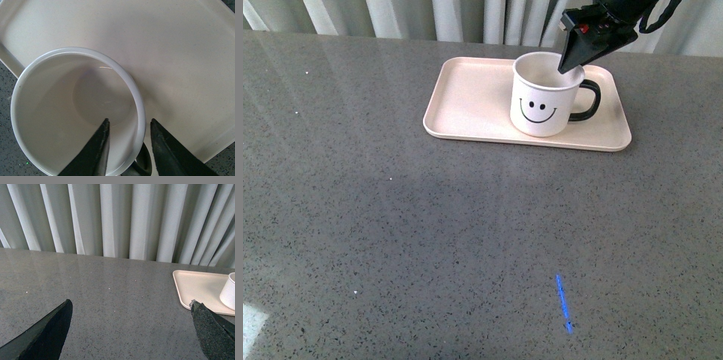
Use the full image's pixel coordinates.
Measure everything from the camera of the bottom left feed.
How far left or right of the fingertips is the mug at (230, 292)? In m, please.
right 0.308
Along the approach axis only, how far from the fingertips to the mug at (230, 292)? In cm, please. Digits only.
24.9
